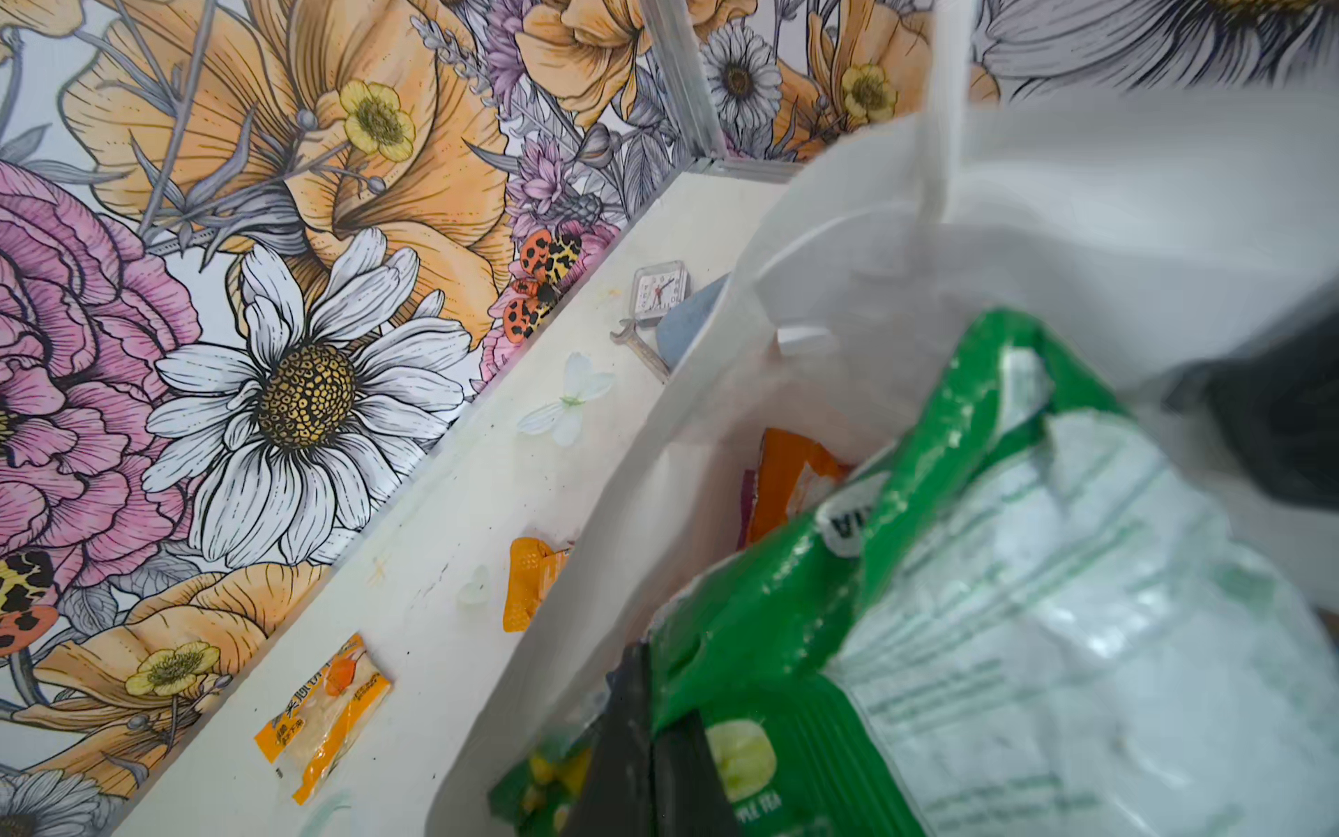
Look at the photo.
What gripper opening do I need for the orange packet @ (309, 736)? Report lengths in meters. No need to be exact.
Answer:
0.06 m
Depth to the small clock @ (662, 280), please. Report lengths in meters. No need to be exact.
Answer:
0.50 m
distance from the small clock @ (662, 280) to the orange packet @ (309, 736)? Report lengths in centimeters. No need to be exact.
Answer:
49 cm
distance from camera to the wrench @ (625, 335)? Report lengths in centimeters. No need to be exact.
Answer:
51 cm
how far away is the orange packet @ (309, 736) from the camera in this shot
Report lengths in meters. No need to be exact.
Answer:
0.38 m
